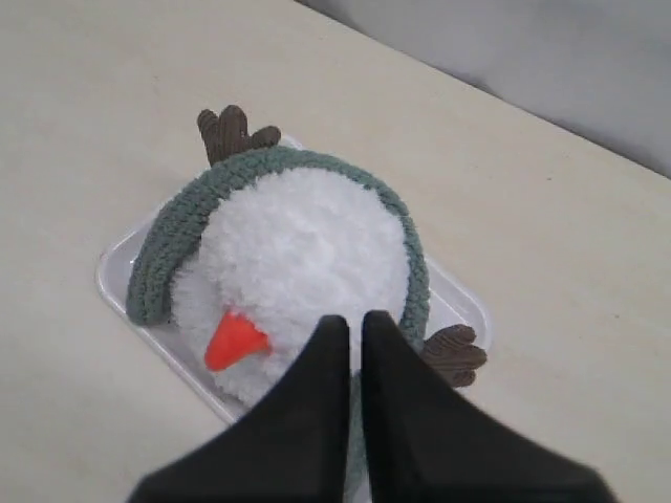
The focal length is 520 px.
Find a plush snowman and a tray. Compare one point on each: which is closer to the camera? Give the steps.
Plush snowman: pixel (283, 238), depth ≈ 22.0 cm
Tray: pixel (455, 304), depth ≈ 42.3 cm
Compare the depths: 22.0 < 42.3
Closer to the camera: plush snowman
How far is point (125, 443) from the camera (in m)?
0.349
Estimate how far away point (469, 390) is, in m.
0.397
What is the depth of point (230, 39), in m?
0.491
